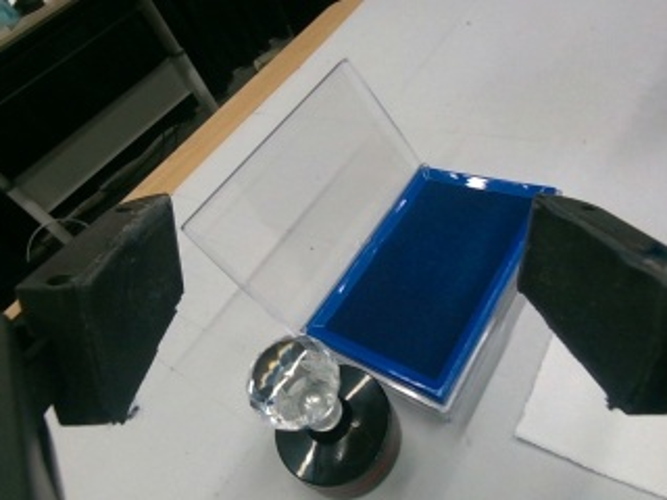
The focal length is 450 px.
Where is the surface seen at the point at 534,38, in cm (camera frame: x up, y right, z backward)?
(17.3, 16.4, -36.9)

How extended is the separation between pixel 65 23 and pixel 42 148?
20.22 inches

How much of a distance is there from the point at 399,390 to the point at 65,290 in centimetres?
16.7

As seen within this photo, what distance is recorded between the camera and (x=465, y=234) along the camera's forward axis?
9.68 inches

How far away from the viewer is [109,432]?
0.853 feet

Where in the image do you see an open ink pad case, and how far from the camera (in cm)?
(428,282), 23.4 cm

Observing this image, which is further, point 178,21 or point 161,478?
point 178,21

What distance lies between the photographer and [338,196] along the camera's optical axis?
27.1 centimetres

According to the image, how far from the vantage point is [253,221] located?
0.760ft

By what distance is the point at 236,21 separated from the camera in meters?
2.115

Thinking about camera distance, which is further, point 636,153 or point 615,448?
point 636,153

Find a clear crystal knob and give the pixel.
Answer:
(322, 411)

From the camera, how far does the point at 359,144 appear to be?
10.71 inches

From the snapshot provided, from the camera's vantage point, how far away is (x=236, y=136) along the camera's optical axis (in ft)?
1.440

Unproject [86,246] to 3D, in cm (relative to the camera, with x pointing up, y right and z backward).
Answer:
(0.1, -4.2, -7.6)

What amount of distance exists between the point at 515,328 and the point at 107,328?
0.192 meters

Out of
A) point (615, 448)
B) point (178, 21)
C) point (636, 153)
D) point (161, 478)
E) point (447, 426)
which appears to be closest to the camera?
point (615, 448)

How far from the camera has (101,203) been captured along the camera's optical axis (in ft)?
5.878

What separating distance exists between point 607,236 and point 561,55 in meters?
0.324
